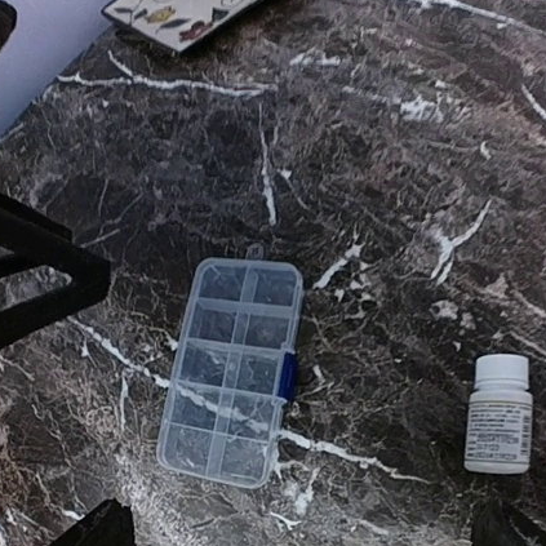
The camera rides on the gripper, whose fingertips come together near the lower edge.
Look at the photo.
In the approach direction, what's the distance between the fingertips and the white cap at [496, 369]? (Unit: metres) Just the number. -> 0.109
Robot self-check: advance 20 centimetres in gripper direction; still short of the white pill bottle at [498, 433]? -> no
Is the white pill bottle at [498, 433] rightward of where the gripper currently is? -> yes
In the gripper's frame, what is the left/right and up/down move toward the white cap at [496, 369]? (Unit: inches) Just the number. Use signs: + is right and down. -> [+3.8, +1.2]
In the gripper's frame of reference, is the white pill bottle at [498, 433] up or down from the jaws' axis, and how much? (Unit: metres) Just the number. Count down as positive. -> +0.049
